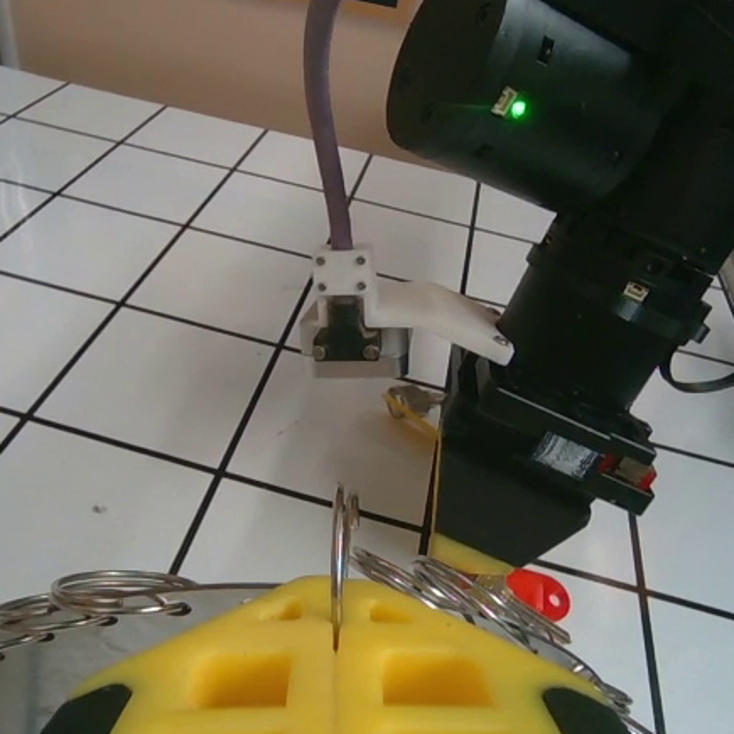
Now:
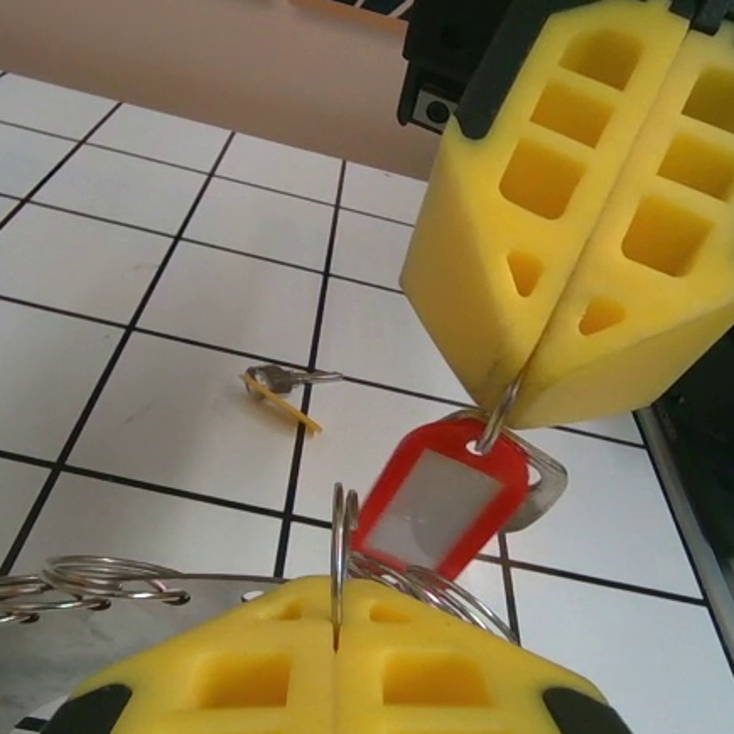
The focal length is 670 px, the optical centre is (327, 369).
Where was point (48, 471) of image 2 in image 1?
[211, 477]
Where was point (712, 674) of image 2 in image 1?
out of view
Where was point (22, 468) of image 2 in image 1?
[189, 472]
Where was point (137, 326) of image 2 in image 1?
[286, 345]
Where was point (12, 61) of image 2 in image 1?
[173, 95]
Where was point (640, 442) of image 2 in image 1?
out of view
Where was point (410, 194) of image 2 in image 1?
[546, 214]
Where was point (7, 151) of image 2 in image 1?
[169, 180]
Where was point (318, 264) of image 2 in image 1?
[454, 285]
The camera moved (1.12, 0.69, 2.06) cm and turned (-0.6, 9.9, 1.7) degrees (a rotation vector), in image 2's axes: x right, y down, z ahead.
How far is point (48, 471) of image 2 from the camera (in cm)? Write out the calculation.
In image 1: (211, 477)
Lens distortion: small
With the camera's turn undone = (211, 477) rotated by (0.6, -9.9, -1.7) degrees = (91, 480)
Parallax in x = 91 - 48 = 43 px
Pixels from centre = 91 - 327 = -236 px
Depth = (focal length × move right - pixels from centre × move ahead) / parallax = (670 × 1.12 - (-236) × 2.06) / 43 = (750.4 - (-486.16)) / 43 = 1236.56 / 43 = 28.8 cm
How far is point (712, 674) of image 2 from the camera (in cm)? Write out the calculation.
In image 1: out of view, so can't triangulate
Depth by eye ≈ 27.9 cm
